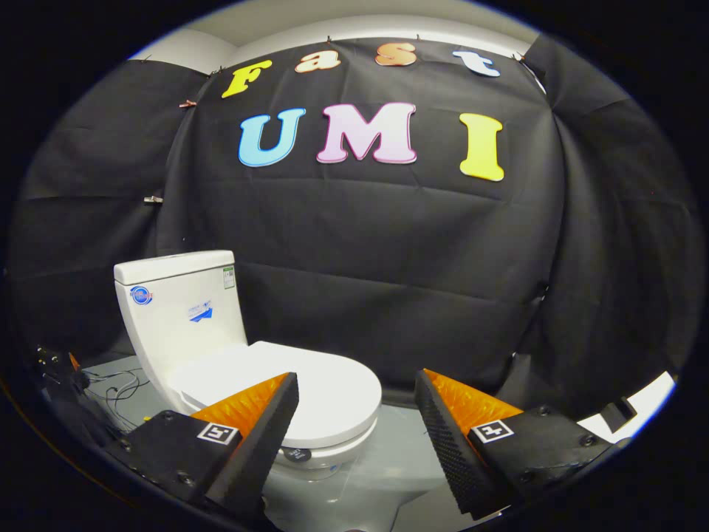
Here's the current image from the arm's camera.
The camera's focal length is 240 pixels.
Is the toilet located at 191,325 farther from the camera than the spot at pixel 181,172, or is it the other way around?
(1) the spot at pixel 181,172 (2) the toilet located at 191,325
(1)
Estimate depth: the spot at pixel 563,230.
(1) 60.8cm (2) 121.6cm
(1)
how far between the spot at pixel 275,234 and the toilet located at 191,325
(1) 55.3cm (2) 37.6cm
(1)
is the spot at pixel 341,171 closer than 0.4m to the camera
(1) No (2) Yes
(1)
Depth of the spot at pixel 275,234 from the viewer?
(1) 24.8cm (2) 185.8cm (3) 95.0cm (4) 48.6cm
(3)
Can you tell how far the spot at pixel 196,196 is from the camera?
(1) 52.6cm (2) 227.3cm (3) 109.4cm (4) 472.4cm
(3)
